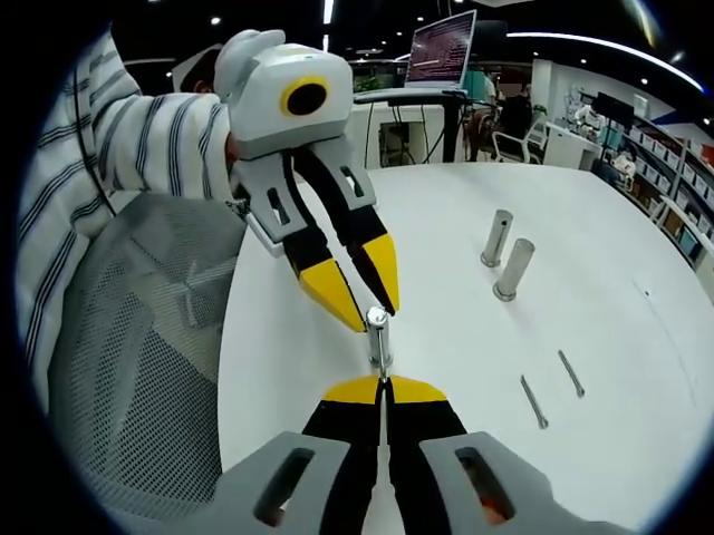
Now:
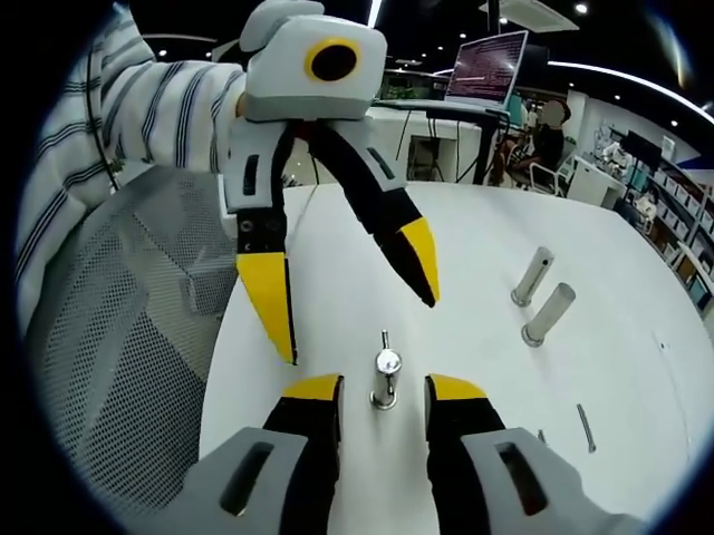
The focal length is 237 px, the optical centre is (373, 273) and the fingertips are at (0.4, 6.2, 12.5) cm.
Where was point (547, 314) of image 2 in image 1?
[512, 269]
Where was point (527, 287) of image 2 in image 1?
[493, 248]
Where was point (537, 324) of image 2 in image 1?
[505, 280]
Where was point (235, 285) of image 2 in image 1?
[230, 295]
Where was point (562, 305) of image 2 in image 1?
[524, 258]
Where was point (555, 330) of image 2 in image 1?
[523, 282]
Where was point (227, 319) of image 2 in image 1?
[226, 327]
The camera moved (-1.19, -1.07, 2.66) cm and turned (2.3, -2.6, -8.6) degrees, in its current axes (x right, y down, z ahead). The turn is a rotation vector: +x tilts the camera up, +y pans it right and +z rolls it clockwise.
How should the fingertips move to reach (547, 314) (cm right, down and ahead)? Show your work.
Match in image 1: (512, 269)
Lens distortion: too large to triangulate
Estimated depth ≈ 15.7 cm
Right of the camera ≈ 14.5 cm
Down from the camera ≈ 3.5 cm
Offset = (right, down, depth) − fingertips = (14.5, 3.5, 15.7) − (0.4, 6.2, 12.5) = (14.1, -2.7, 3.2) cm
Between the fingers? no
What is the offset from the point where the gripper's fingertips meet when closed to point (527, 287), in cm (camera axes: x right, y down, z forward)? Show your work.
Match in image 1: (493, 248)
Lens distortion: too large to triangulate
Estimated depth ≈ 20.1 cm
Right of the camera ≈ 15.4 cm
Down from the camera ≈ 1.4 cm
Offset = (right, down, depth) − fingertips = (15.4, 1.4, 20.1) − (0.4, 6.2, 12.5) = (15.0, -4.8, 7.6) cm
Between the fingers? no
